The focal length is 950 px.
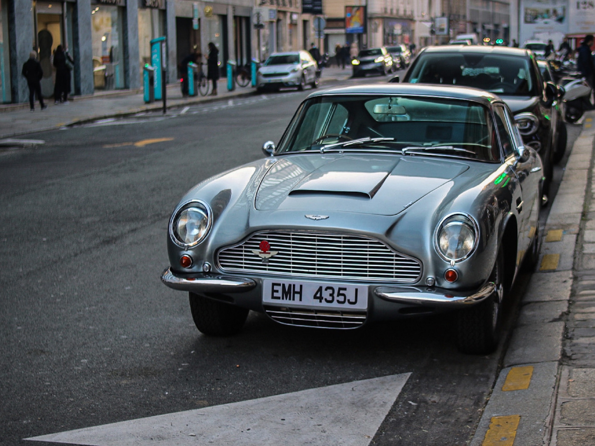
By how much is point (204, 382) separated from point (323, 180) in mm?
1319

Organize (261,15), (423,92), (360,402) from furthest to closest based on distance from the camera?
1. (261,15)
2. (423,92)
3. (360,402)

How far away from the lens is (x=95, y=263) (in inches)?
296

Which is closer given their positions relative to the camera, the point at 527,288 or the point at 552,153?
the point at 527,288

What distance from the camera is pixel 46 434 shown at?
409 centimetres

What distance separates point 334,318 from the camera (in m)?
4.90

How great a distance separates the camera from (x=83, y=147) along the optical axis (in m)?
17.2

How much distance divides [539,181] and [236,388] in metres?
3.38

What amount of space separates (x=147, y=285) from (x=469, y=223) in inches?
112

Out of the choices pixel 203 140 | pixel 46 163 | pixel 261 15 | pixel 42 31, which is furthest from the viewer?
pixel 261 15

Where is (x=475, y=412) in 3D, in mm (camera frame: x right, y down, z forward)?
(818, 873, 4352)

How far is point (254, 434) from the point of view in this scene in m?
4.07

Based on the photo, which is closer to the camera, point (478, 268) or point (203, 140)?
point (478, 268)

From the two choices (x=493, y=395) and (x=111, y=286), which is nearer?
(x=493, y=395)

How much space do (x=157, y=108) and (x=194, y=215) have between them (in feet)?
76.5

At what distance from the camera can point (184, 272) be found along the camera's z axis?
516 cm

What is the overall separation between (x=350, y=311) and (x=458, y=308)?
1.79 ft

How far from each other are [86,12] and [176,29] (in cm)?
989

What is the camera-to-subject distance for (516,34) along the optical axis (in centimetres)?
6068

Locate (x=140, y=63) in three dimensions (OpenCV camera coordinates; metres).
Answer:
(-6.35, -6.47, 38.82)

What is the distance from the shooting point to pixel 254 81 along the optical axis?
135ft

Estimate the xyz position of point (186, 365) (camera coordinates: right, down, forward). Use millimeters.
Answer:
(-590, 756, 5046)

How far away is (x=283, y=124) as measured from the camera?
20.8 meters
